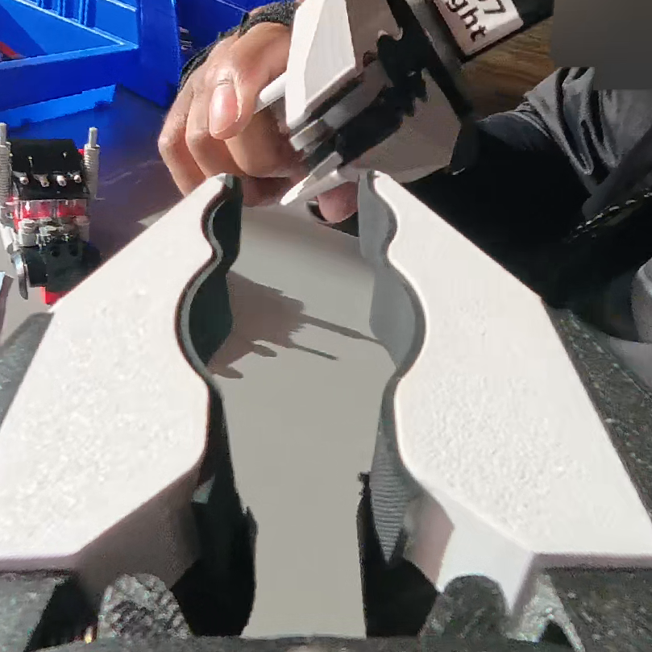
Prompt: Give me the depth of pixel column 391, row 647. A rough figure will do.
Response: 57 millimeters

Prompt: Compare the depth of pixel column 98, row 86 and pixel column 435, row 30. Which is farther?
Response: pixel column 98, row 86

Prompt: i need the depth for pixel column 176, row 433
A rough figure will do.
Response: 77 millimeters

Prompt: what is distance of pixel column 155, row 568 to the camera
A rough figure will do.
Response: 73 millimeters

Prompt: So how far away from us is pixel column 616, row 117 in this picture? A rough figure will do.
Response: 383 millimeters

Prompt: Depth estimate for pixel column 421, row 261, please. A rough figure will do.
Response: 105 millimeters

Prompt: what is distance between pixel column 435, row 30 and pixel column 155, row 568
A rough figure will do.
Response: 252 millimeters

